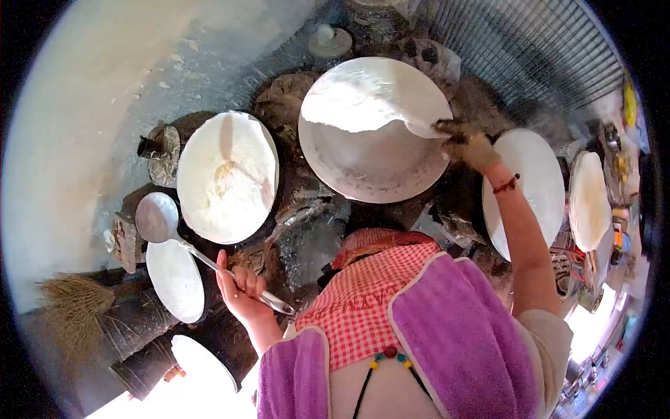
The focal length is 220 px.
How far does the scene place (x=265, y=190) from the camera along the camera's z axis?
0.524m

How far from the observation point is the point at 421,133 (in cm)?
44.8

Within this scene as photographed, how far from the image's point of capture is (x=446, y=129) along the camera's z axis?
35.1cm

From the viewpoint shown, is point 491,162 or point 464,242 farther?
point 464,242

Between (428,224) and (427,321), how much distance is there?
115.3cm

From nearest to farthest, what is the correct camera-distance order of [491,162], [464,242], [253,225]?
[491,162], [253,225], [464,242]

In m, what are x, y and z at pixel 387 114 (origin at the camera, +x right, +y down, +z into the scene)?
(0.133, -0.212, 0.444)

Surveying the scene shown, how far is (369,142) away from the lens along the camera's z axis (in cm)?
47.1

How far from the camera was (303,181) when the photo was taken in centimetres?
74.4

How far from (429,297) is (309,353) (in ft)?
0.483

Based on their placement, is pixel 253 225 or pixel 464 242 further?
pixel 464 242

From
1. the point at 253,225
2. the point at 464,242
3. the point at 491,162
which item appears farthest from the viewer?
the point at 464,242

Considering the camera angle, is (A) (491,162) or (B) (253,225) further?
(B) (253,225)

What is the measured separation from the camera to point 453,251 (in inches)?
43.89

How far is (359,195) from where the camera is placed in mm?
489

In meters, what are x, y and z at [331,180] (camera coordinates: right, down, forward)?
(0.006, -0.063, 0.499)

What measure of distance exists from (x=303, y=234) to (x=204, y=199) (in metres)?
0.885

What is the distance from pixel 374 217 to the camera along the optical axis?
1316 millimetres

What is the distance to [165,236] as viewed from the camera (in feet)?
1.081

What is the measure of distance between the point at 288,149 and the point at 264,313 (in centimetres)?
46.8

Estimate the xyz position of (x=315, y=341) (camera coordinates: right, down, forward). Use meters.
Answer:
(-0.015, 0.155, 0.212)

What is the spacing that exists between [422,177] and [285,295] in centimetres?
133.4

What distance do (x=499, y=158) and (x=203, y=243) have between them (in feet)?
2.835
